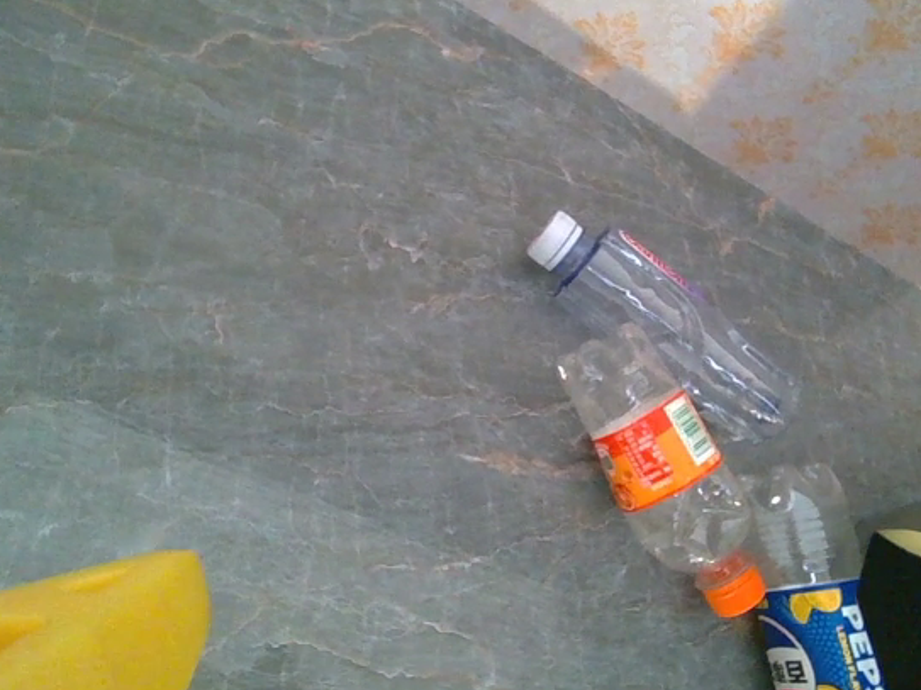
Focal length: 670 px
To set a cup at the far right of the pair in the image, next to which object should it go, the orange-labelled bottle @ x=657, y=451 or the blue-labelled plastic bottle @ x=823, y=650?

The blue-labelled plastic bottle.

To push the blue-labelled plastic bottle @ x=823, y=650 toward the orange-labelled bottle @ x=657, y=451, should I put my hand on the right or left side of the blue-labelled plastic bottle @ x=823, y=650, as seen from the camera?

Right.

